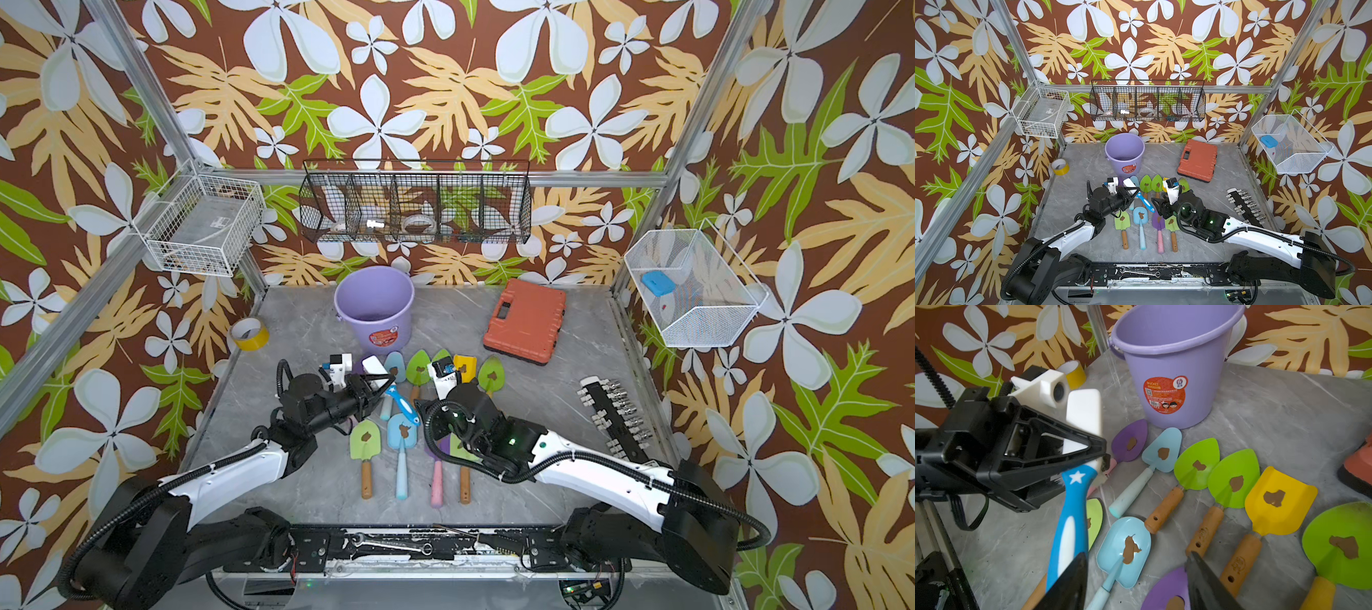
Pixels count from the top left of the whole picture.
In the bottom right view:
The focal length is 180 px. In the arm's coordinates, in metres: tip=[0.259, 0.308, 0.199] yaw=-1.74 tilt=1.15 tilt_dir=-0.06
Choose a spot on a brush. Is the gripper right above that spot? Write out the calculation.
Brush: pixel (1073, 511)
Spot straight below the gripper: (1167, 590)
Error right in the picture: about -0.044 m
Error up in the picture: about 0.030 m
Picture right, in the arm's axes = (cos(yaw), sin(yaw)) = (cos(-1.74), sin(-1.74)) = (-0.168, -0.986)
Picture up, in the arm's axes = (-sin(yaw), cos(yaw)) = (0.986, -0.168)
Move = error right * picture right + error up * picture up = -0.044 * (-0.168, -0.986) + 0.030 * (0.986, -0.168) = (0.037, 0.038) m
Target = tip + move = (0.259, 0.308) + (0.037, 0.038) = (0.296, 0.346) m
Distance to move = sqrt(0.037^2 + 0.038^2) = 0.053 m
Lined up (within 0.02 m)? 0.053 >= 0.02, so no
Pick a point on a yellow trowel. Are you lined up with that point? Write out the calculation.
Yellow trowel: pixel (1284, 517)
Spot straight below the gripper: (1167, 590)
Error right in the picture: about 0.171 m
Error up in the picture: about 0.078 m
Picture right, in the arm's axes = (cos(yaw), sin(yaw)) = (cos(-1.74), sin(-1.74)) = (-0.168, -0.986)
Picture up, in the arm's axes = (-sin(yaw), cos(yaw)) = (0.986, -0.168)
Move = error right * picture right + error up * picture up = 0.171 * (-0.168, -0.986) + 0.078 * (0.986, -0.168) = (0.048, -0.182) m
Target = tip + move = (0.259, 0.308) + (0.048, -0.182) = (0.307, 0.126) m
Distance to move = sqrt(0.048^2 + (-0.182)^2) = 0.188 m
Lined up (within 0.02 m)? 0.188 >= 0.02, so no
